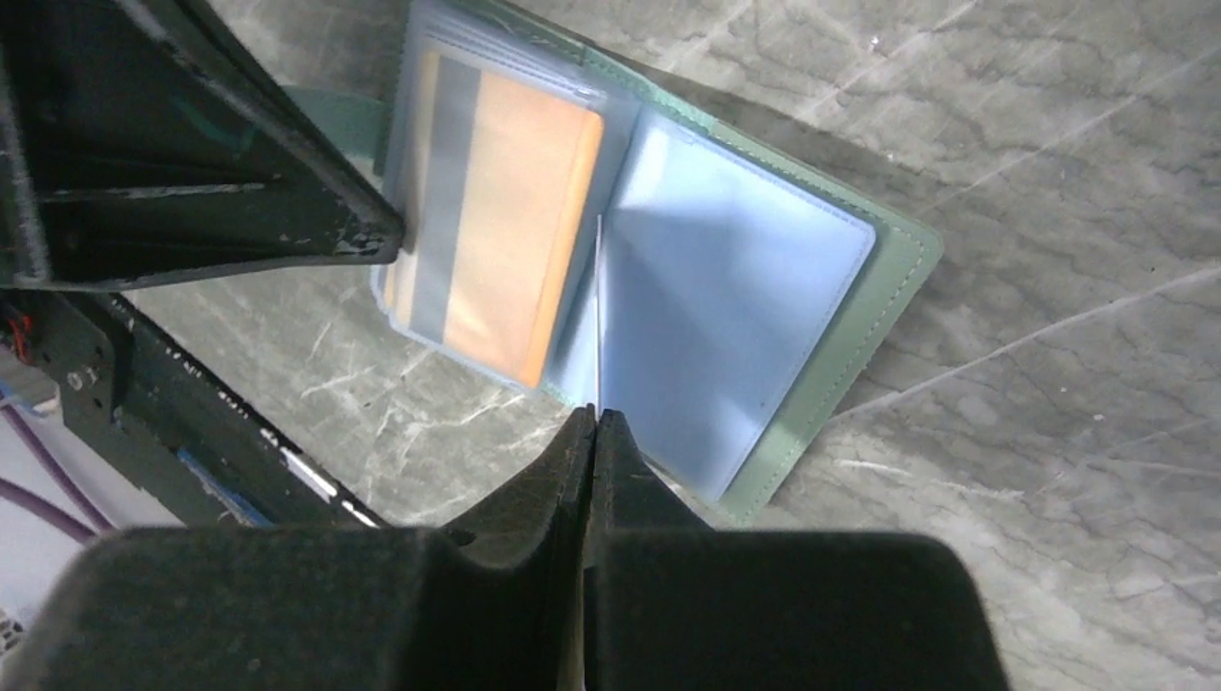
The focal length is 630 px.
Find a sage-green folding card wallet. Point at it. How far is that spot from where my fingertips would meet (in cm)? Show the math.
Where the fingertips would meet: at (597, 421), depth: about 14.9 cm
Sage-green folding card wallet: at (642, 267), depth: about 16.7 cm
Ahead = object depth - fingertip depth = 16.7 - 14.9 = 1.8 cm
Right of the fingertips: about 1.1 cm
Down from the fingertips: about -3.9 cm
Distance = sqrt(ahead^2 + right^2 + down^2) = sqrt(1.8^2 + 1.1^2 + (-3.9)^2) = 4.4 cm
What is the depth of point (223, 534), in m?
0.033
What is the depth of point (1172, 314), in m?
0.135
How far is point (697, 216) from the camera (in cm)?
15.5
